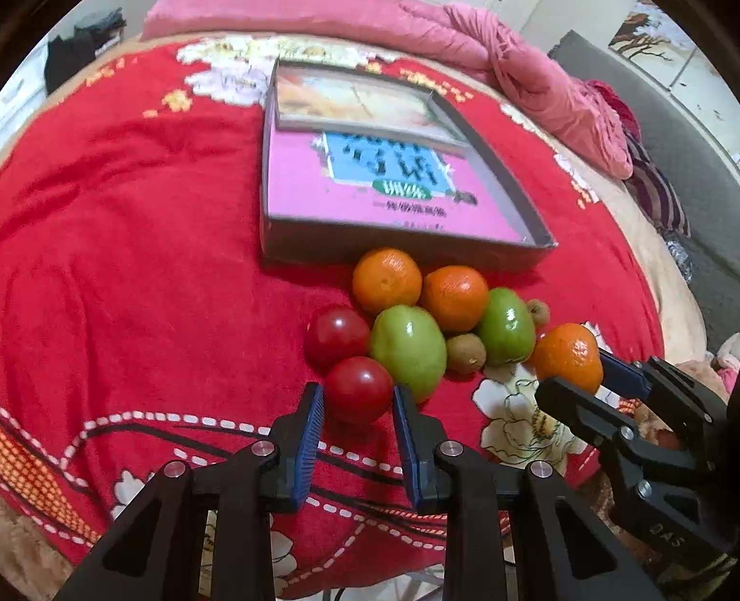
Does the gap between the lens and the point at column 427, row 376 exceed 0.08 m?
yes
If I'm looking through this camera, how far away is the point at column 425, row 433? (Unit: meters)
roughly 0.089 m
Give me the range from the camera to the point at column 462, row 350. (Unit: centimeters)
roughly 16.3 cm
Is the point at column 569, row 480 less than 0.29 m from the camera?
yes
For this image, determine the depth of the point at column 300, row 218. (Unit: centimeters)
roughly 13.7 cm
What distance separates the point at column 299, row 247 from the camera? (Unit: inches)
roughly 6.1 in
